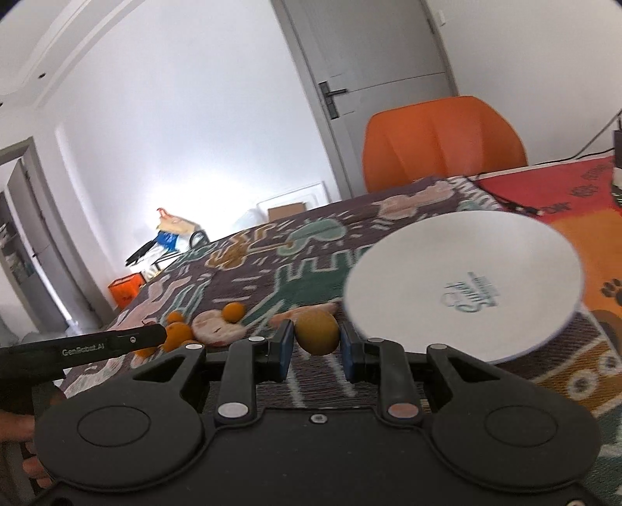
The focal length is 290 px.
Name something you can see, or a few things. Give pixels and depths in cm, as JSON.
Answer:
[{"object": "yellow fruit", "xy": [317, 334], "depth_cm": 12.4}]

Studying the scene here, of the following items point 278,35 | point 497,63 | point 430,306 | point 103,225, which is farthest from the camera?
point 103,225

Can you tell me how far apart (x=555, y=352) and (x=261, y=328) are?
0.904ft

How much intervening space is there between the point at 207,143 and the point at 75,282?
2.015 m

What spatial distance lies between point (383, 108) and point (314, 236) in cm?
140.0

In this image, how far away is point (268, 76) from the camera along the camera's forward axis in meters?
1.490

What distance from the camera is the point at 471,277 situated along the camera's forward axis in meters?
0.250

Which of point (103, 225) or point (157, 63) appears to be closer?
point (157, 63)

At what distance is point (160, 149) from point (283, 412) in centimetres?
219.4

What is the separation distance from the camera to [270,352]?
0.097 metres

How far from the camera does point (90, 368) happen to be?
32.8 cm

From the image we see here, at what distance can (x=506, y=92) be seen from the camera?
89.9 centimetres

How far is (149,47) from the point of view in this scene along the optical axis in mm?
1386

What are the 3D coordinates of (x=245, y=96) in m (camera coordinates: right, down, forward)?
(-0.458, -0.989, 1.558)

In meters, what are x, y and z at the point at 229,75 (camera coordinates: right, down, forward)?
(-0.562, -1.134, 1.494)

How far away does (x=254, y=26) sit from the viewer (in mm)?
1327

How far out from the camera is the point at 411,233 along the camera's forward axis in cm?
30.3

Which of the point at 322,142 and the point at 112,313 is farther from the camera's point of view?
the point at 112,313
